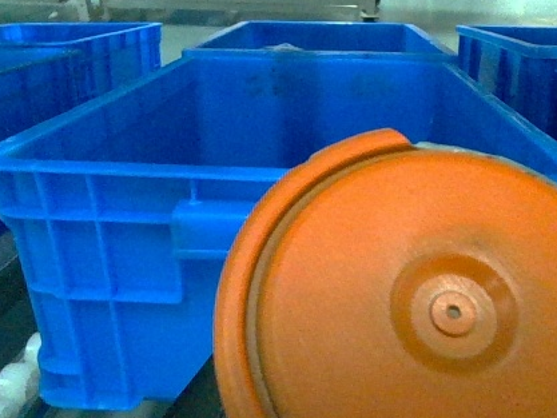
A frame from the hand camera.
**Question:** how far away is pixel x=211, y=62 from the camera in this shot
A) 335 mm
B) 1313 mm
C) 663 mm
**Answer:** C

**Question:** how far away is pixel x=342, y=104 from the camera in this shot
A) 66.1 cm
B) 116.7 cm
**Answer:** A

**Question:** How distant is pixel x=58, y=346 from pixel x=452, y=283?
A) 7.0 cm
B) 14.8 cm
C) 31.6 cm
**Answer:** C

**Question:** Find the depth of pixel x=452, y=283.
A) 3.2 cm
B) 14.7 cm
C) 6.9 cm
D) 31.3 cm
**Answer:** C

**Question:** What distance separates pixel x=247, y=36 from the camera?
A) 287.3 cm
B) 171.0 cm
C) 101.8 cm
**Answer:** C

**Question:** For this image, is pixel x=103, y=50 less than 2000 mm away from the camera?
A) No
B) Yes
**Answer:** B

